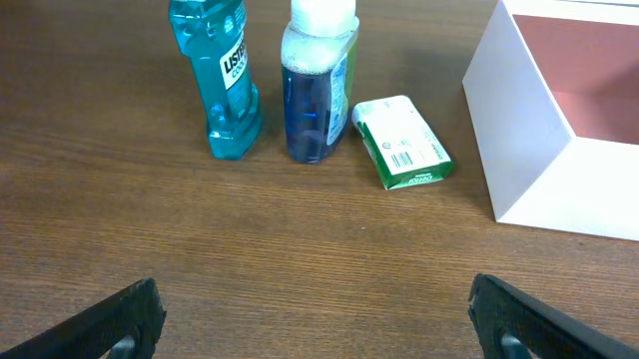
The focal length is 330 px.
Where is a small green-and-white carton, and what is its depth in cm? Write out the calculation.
Position in the image: (404, 142)
Opposite edges: (370, 156), (429, 127)
Span in the image = sqrt((429 - 370)^2 + (156 - 127)^2) = 66 px
Physical span: about 5.8 cm
Depth = focal length * physical span / span in the image = 330 * 5.8 / 66 = 29.0 cm
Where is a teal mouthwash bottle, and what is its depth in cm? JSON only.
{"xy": [222, 74], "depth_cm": 21.7}
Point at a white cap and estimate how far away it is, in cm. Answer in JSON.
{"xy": [322, 14], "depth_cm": 20.1}
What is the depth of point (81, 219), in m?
0.244
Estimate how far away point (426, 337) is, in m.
0.201
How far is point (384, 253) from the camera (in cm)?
23.5
